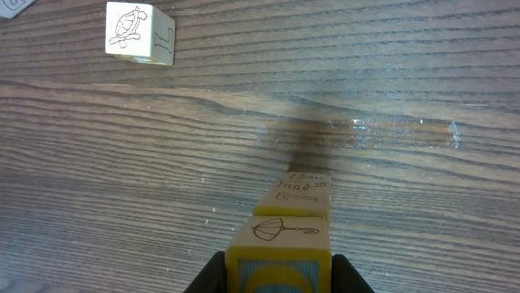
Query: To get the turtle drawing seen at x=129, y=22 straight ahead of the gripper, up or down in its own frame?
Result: In the gripper's own frame, the vertical direction toward the turtle drawing seen at x=129, y=22 is up.
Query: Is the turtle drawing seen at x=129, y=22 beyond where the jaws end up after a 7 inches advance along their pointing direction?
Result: no
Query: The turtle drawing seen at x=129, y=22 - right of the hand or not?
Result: no
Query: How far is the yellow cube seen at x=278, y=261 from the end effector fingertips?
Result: The Euclidean distance from the gripper fingertips to the yellow cube seen at x=278, y=261 is 16 millimeters.
